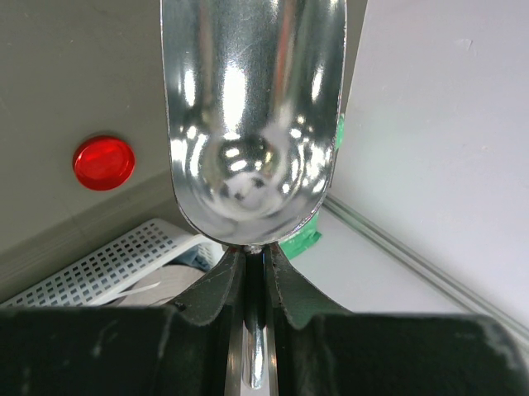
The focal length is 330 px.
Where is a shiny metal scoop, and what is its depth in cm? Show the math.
Location: (254, 68)
Opposite edges: (169, 122), (336, 122)
Span in pixels = 336 - 169 = 167 px
Actual span ≈ 5.9 cm
Distance from the camera = focal length * actual span / span in pixels = 330 * 5.9 / 167 = 11.7 cm
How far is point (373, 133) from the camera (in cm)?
64.1
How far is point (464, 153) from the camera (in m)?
0.521
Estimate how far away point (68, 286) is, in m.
0.366
